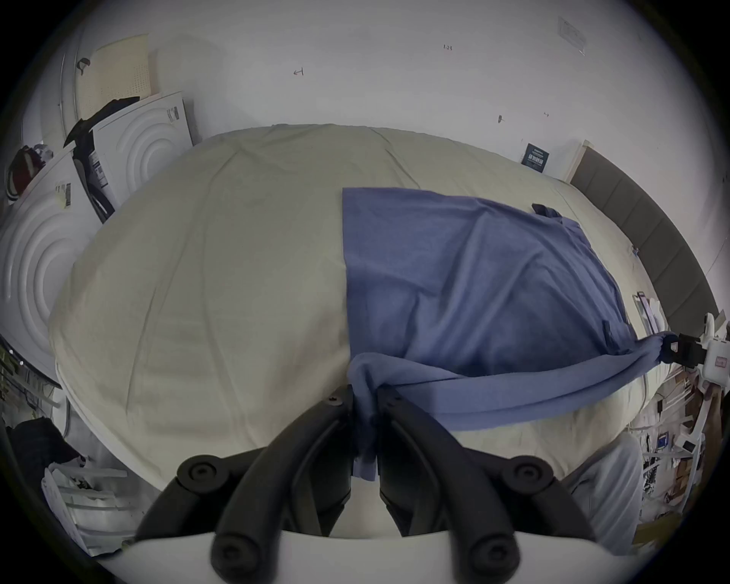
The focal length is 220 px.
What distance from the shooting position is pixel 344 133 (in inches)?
23.98

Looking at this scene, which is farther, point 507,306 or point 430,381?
point 507,306

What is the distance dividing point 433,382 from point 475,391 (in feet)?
0.112

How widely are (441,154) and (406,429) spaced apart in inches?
27.73

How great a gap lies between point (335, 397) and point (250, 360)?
0.125 meters

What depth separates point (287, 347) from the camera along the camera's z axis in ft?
0.619

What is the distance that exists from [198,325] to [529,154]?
4.925 ft

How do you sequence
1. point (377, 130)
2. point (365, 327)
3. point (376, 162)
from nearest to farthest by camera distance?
point (365, 327) < point (376, 162) < point (377, 130)

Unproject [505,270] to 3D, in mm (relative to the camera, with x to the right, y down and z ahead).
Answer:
(190, -31, 254)

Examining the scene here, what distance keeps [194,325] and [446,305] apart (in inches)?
10.89

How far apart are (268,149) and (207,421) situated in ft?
2.067

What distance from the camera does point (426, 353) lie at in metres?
0.188

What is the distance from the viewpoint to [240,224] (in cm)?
28.2

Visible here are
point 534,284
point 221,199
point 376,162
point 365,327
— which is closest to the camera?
point 365,327

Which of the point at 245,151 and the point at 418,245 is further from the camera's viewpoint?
the point at 245,151

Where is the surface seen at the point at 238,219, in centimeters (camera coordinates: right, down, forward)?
(-19.7, -11.4, 28.8)

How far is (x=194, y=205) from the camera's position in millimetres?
312

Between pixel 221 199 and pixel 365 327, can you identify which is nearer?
pixel 365 327

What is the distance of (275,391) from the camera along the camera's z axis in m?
0.165

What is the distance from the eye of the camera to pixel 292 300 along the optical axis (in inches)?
8.54

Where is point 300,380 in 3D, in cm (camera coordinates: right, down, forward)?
(-5.7, 7.7, 17.3)

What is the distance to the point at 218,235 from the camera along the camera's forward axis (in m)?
0.267

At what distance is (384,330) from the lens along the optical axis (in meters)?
0.204
